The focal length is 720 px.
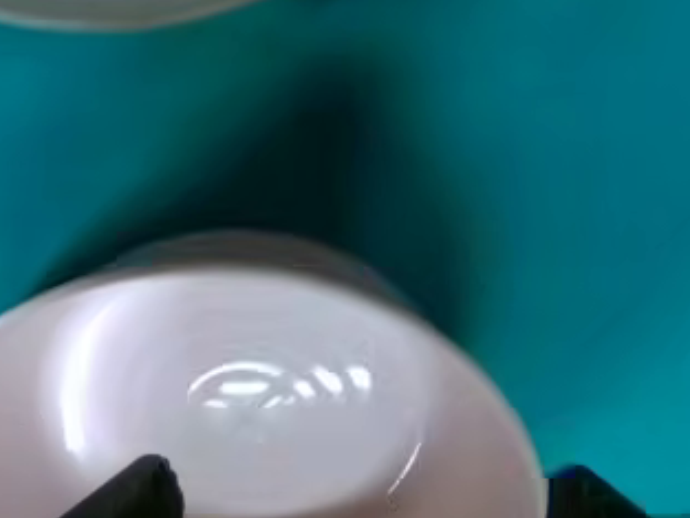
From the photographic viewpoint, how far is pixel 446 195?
0.514ft

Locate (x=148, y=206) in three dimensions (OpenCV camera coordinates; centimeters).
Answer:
(-4.3, -1.2, 15.7)

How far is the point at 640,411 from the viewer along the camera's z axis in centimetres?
17.8

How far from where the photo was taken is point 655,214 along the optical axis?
0.159 metres

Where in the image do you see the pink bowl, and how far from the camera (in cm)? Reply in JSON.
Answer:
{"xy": [210, 439], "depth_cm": 16.4}

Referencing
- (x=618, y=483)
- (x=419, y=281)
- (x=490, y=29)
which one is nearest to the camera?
(x=490, y=29)

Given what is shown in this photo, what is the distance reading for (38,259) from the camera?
16.2cm

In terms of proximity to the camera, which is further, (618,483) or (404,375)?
(618,483)

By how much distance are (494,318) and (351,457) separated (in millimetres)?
46

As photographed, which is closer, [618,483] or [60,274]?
[60,274]

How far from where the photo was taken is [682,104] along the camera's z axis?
149 mm

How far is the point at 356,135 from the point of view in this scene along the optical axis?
0.498ft

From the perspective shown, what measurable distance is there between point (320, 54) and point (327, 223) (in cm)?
3.7

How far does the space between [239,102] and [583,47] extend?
72 millimetres

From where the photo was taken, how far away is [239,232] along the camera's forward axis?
0.520 feet

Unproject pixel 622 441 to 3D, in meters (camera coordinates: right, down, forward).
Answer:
(0.071, 0.047, 0.181)

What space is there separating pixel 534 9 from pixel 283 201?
0.216ft

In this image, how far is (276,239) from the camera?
158 millimetres
